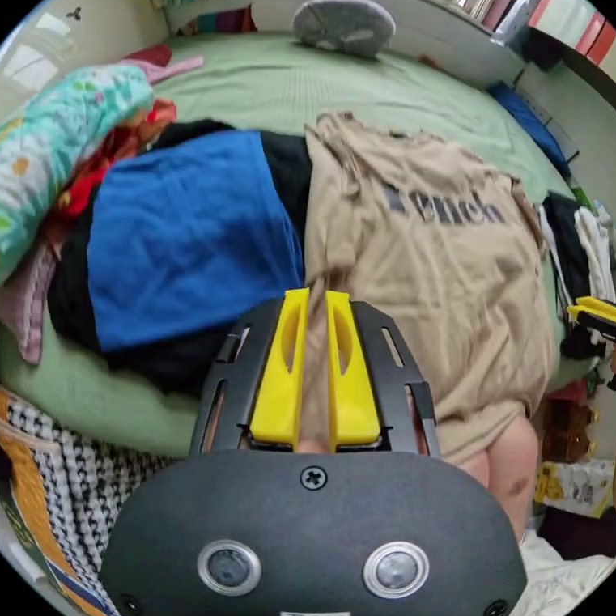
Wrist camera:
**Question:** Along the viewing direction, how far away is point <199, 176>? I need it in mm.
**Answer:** 233 mm.

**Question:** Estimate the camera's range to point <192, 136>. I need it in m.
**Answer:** The depth is 0.283 m.

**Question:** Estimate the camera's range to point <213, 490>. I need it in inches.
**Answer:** Depth: 1.7 in.

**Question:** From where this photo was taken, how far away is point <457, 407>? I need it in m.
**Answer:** Close to 0.263 m.

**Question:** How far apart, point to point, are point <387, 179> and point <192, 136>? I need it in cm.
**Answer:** About 32.9 cm apart.

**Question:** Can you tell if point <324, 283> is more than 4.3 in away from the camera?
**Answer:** Yes

